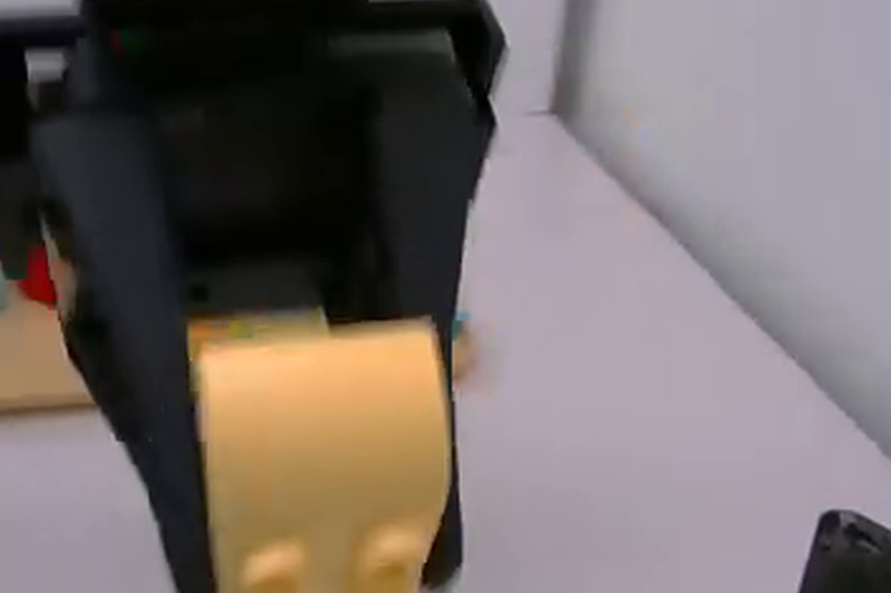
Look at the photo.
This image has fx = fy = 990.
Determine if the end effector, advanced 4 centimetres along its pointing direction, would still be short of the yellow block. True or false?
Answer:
False
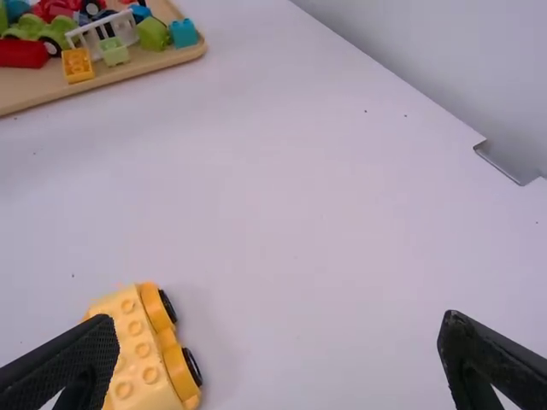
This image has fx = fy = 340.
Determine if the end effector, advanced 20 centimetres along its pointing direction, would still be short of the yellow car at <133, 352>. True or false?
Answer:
False
